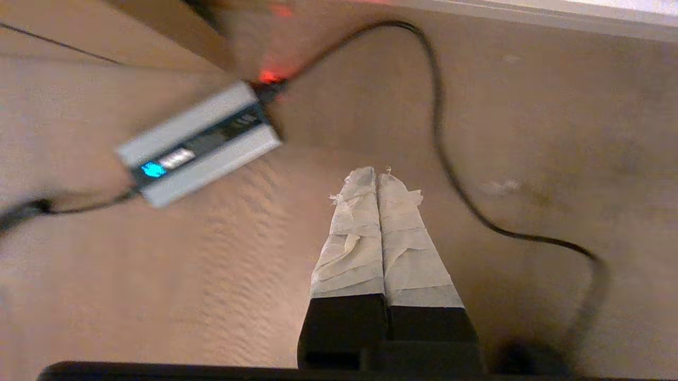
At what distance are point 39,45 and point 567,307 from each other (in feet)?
2.88

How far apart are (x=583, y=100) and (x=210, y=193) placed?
62.5 cm

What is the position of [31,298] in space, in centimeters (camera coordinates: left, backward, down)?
(52.7, -58.7, 17.8)

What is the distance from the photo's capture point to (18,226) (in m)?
0.57

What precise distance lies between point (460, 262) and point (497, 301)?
104mm

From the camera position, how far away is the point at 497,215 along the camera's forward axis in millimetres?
580

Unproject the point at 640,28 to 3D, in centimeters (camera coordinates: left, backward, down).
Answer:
(-44.2, -50.1, -24.4)

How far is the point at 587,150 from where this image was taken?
22.26 inches

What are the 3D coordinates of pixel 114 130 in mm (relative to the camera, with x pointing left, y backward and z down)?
(353, -539, -102)

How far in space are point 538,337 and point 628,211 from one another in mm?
271

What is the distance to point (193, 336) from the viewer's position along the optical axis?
1.988 feet

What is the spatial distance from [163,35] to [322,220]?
13.74 inches

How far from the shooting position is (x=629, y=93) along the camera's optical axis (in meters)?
0.55

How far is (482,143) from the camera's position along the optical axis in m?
0.56

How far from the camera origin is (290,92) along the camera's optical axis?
53.6 centimetres

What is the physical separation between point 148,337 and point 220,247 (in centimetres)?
21.7

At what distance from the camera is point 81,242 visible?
0.57 m

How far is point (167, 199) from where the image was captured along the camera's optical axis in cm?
50.9
